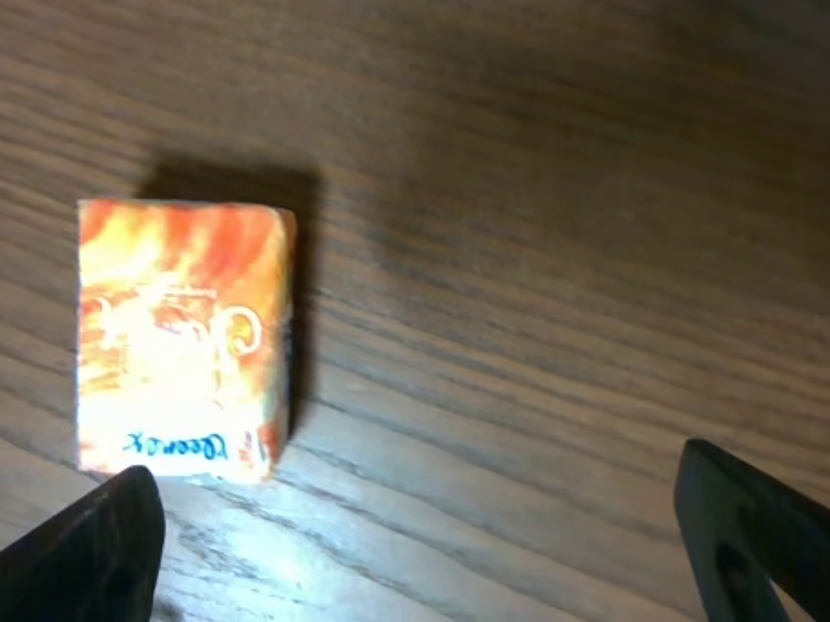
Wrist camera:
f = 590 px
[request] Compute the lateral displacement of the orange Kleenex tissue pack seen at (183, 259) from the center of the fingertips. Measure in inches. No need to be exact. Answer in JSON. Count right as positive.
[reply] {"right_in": -2}
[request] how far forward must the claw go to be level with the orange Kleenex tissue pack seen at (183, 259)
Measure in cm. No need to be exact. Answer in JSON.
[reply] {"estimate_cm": 6}
